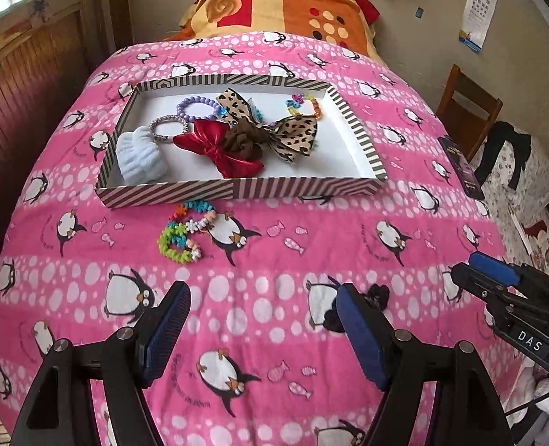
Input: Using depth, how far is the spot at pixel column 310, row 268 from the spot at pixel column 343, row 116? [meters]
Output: Straight line: 0.253 m.
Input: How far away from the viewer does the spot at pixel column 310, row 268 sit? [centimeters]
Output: 23.3 cm from the camera.
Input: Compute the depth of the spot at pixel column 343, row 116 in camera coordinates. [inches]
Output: Its depth is about 13.6 in.
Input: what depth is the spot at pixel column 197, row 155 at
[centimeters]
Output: That's 27.7 cm.
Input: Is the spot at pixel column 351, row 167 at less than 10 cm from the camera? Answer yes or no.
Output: no
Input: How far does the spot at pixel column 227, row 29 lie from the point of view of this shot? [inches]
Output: 17.4 in, roughly.
